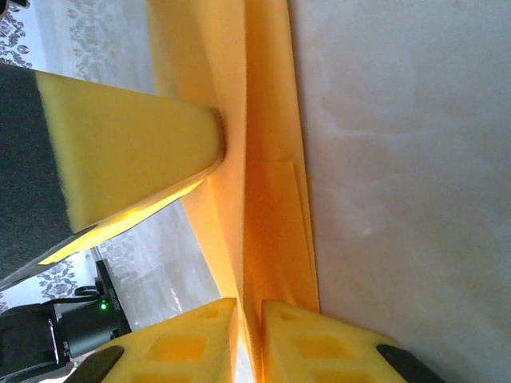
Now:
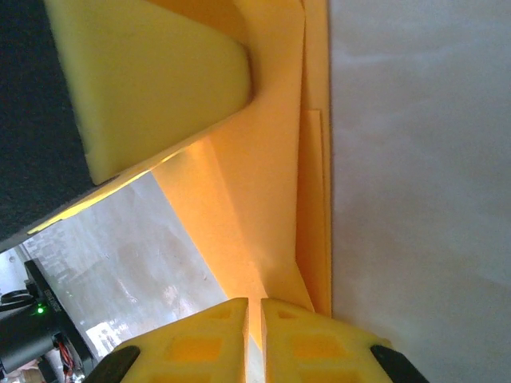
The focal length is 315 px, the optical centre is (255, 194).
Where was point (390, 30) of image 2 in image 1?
[367, 111]
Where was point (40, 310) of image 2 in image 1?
[103, 306]
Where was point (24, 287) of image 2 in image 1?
[93, 283]
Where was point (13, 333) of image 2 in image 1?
[81, 323]
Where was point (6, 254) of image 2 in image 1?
[84, 252]
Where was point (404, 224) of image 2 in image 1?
[381, 282]
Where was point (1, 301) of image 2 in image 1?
[75, 293]
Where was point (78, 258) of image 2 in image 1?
[135, 265]
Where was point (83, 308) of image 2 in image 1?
[136, 310]
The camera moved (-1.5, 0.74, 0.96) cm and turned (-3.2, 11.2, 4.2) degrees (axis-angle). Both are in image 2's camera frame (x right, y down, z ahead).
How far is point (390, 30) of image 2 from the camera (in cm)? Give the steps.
Match in image 1: (367, 111)
Lens distortion: small
Corrected for the turn = (367, 111) rotated by (3.2, -11.2, -4.2) degrees = (296, 91)
Parallax in x = 296 - 390 = -94 px
Pixels from centre = 296 - 255 = 41 px
Depth = (focal length * move right - pixels from centre * move ahead) / parallax = (315 * (-1.5) - 41 * 0.96) / (-94) = (-472.5 - 39.36) / (-94) = -511.86 / (-94) = 5.4 cm
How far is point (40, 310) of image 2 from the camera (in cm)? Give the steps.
Match in image 1: (103, 306)
Lens distortion: small
Corrected for the turn = (103, 306) rotated by (3.2, -11.2, -4.2) degrees = (32, 313)
Parallax in x = 32 - 40 = -8 px, too small to triangulate
Estimated depth: about 37.5 cm
